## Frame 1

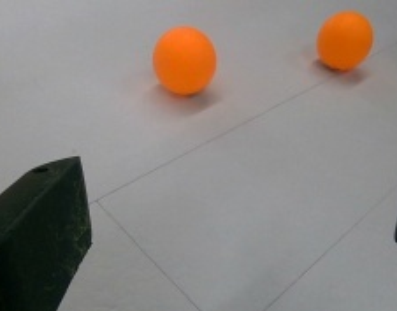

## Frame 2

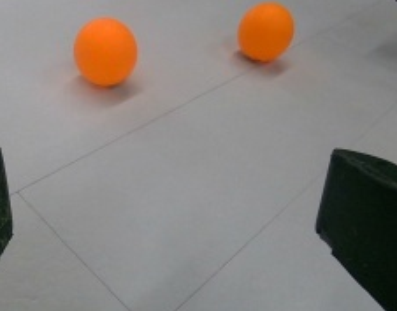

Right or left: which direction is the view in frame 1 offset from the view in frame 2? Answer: left
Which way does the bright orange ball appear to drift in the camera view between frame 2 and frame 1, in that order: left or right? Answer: right
